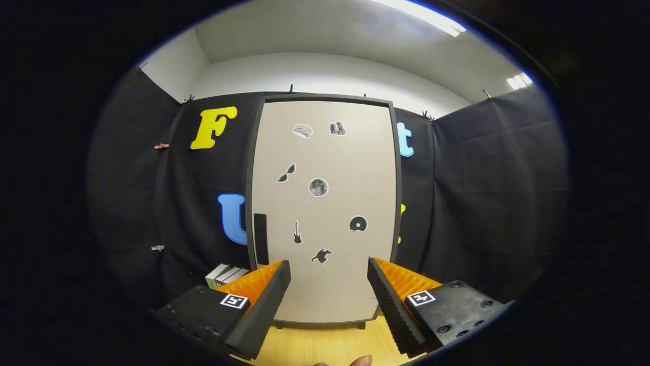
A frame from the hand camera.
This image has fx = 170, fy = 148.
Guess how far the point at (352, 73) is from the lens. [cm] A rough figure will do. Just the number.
126
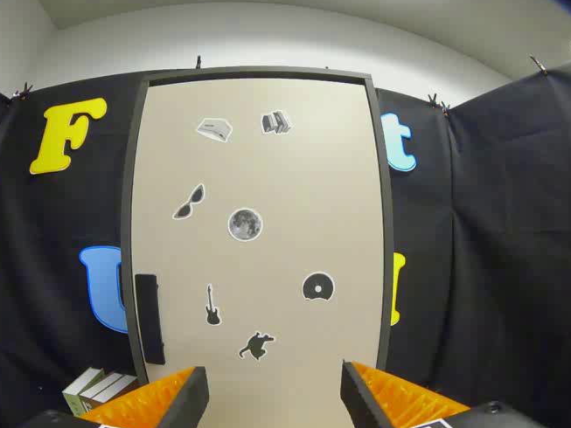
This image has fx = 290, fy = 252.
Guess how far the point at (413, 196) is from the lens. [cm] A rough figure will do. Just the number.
124
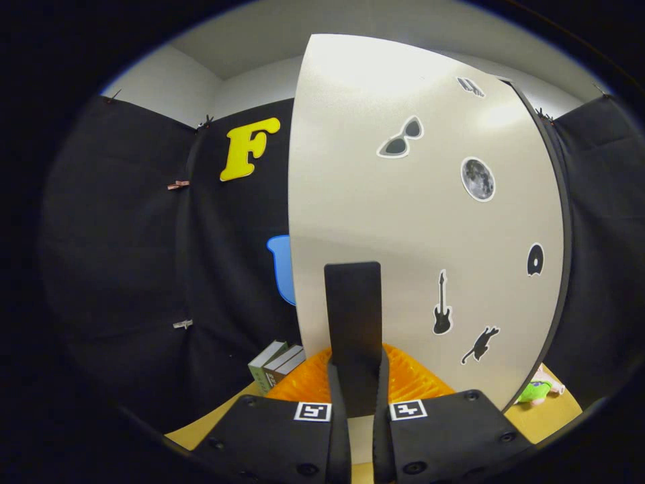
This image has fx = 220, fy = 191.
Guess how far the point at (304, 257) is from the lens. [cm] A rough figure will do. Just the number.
14
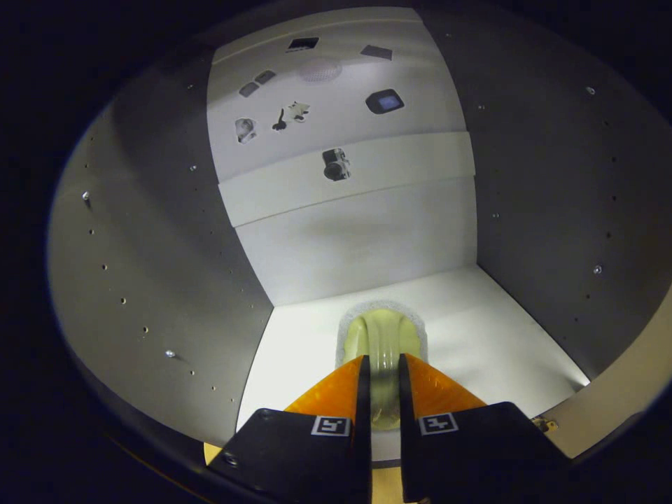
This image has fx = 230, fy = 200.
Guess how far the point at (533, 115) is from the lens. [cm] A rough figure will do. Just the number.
11
